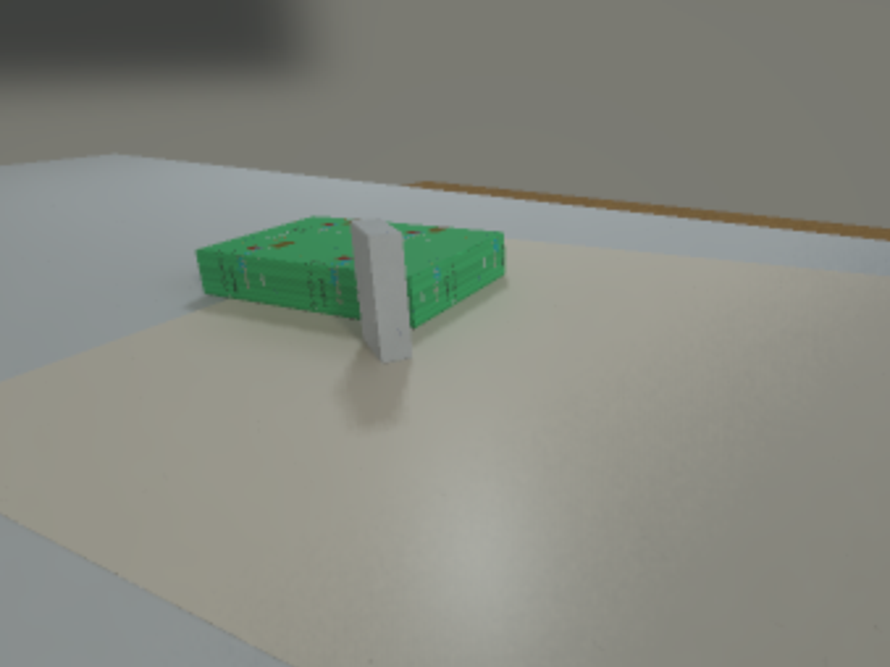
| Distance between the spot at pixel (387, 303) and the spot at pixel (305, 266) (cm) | 9 cm |
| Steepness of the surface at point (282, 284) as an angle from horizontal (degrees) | 90° |
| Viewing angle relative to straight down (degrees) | 69° |
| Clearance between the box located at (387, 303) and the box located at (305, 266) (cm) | 1 cm |
